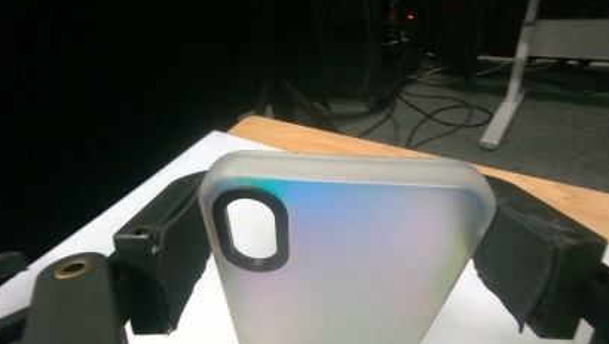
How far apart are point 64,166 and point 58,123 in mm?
120

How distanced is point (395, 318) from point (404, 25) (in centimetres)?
197.8

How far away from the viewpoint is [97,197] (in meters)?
1.001

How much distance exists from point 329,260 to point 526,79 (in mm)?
2074

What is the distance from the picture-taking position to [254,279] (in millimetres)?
87

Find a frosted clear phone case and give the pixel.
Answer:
(346, 255)

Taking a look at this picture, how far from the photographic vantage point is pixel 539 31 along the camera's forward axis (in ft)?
4.305

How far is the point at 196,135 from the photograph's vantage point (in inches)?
53.62

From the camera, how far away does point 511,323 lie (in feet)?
0.911

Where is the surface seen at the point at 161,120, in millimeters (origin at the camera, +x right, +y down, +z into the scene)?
(-525, -188, 1180)

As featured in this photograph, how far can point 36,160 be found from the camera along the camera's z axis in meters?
0.835

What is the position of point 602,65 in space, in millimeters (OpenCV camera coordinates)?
(1533, -547, 1658)

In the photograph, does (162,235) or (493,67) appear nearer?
(162,235)

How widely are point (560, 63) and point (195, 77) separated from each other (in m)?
1.899

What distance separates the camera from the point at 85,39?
89.9 centimetres

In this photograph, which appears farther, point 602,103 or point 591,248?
point 602,103

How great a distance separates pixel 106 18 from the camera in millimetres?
943
